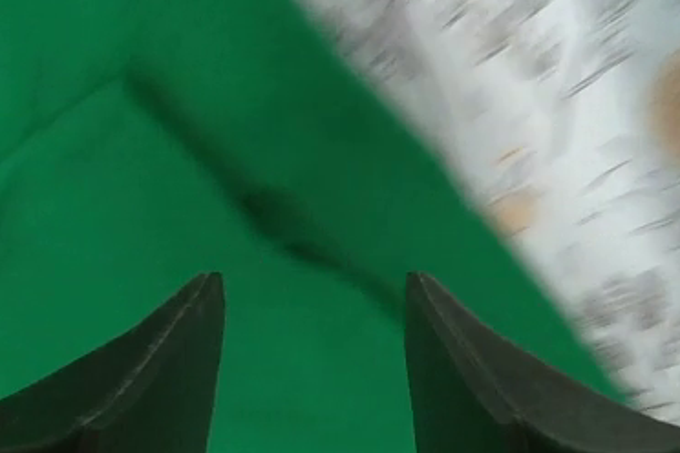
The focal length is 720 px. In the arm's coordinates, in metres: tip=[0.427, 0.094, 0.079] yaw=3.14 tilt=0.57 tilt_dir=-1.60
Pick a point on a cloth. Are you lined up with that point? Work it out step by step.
Cloth: pixel (39, 94)
Where the gripper would land: (311, 201)
Offset right in the picture ≈ -0.075 m
Offset up in the picture ≈ 0.032 m
Picture right, in the arm's axes = (cos(yaw), sin(yaw)) = (cos(3.14), sin(3.14)) = (-1.000, 0.002)
Picture up, in the arm's axes = (-sin(yaw), cos(yaw)) = (-0.002, -1.000)
Move = offset right × picture right + offset up × picture up = -0.075 × (-1.000, 0.002) + 0.032 × (-0.002, -1.000) = (0.075, -0.032) m
Target = tip + move = (0.427, 0.094) + (0.075, -0.032) = (0.502, 0.062) m
Length of the move = √(0.075² + (-0.032)²) = 0.082 m
Lined up (within 0.02 m)? 0.082 ≥ 0.02, so no
